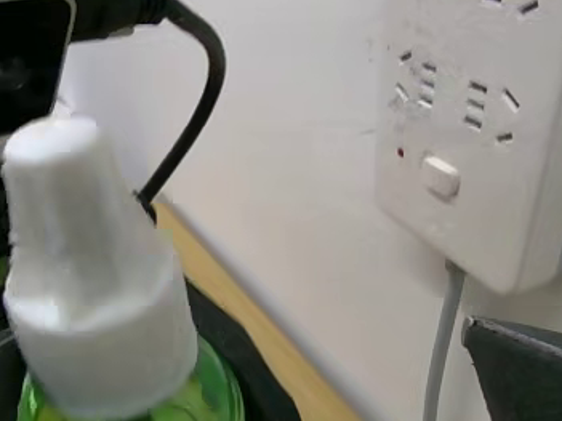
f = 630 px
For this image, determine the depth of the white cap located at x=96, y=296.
Approximately 8.0 centimeters
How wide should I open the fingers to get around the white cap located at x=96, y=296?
Approximately 2.4 centimeters
